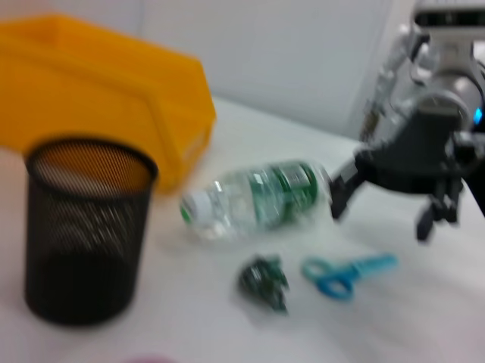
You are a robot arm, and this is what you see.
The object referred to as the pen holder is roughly 0.127 m long.
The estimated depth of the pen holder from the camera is 0.278 m.
